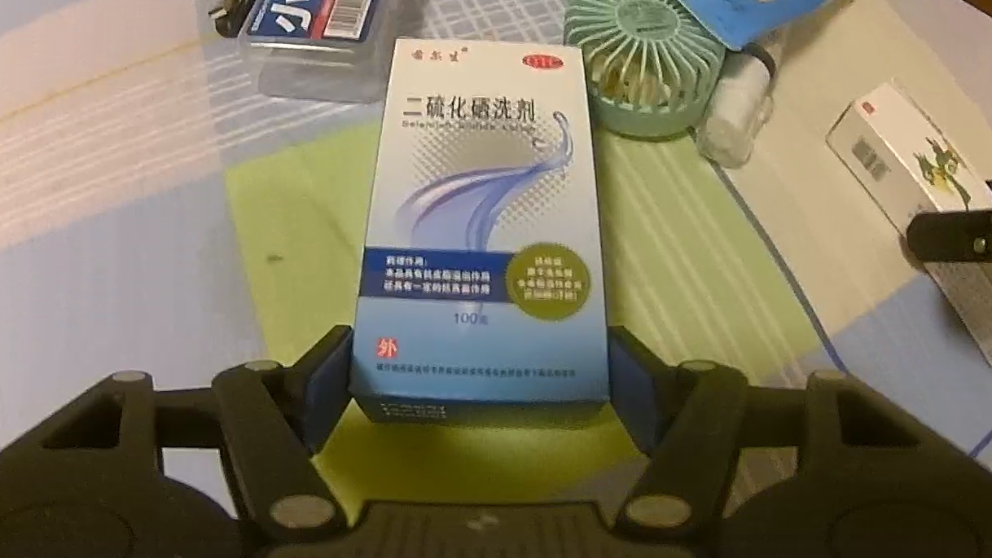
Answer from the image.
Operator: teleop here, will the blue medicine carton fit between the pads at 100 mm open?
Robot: Yes.
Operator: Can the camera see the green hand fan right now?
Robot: Yes.
